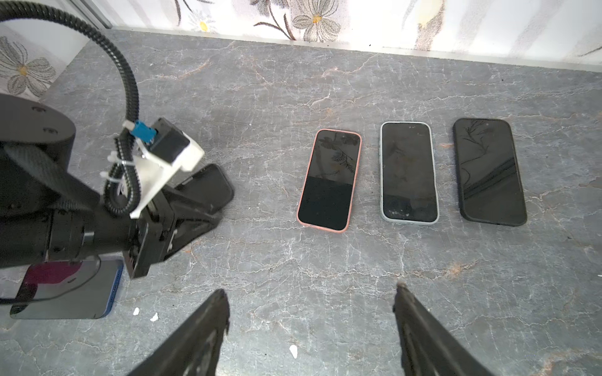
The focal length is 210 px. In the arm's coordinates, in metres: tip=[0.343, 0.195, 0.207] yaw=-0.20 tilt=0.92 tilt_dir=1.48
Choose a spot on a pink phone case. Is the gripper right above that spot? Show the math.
Pink phone case: pixel (304, 223)
Spot straight below the gripper: (328, 292)
Offset right in the image ≈ -0.030 m
Offset up in the image ≈ 0.081 m
Image right, in the arm's axes = (cos(yaw), sin(yaw)) = (cos(-0.20), sin(-0.20)) = (0.980, -0.199)
Image up, in the arm's axes = (-sin(yaw), cos(yaw)) = (0.199, 0.980)
Move = offset right × image right + offset up × image up = -0.030 × (0.980, -0.199) + 0.081 × (0.199, 0.980) = (-0.013, 0.085) m
New position = tip + move = (0.343, 0.195) + (-0.013, 0.085) = (0.330, 0.280) m
Length of the move = √((-0.013)² + 0.085²) = 0.086 m
Lined up (within 0.02 m)? 0.086 ≥ 0.02, so no
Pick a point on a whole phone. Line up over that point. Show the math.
Whole phone: pixel (490, 187)
Spot straight below the gripper: (328, 292)
Offset right in the image ≈ 0.222 m
Offset up in the image ≈ 0.117 m
Image right, in the arm's axes = (cos(yaw), sin(yaw)) = (cos(-0.20), sin(-0.20)) = (0.980, -0.199)
Image up, in the arm's axes = (-sin(yaw), cos(yaw)) = (0.199, 0.980)
Move = offset right × image right + offset up × image up = 0.222 × (0.980, -0.199) + 0.117 × (0.199, 0.980) = (0.241, 0.070) m
New position = tip + move = (0.343, 0.195) + (0.241, 0.070) = (0.584, 0.265) m
Length of the move = √(0.241² + 0.070²) = 0.251 m
Lined up to begin with (within 0.02 m)? 0.251 ≥ 0.02, so no
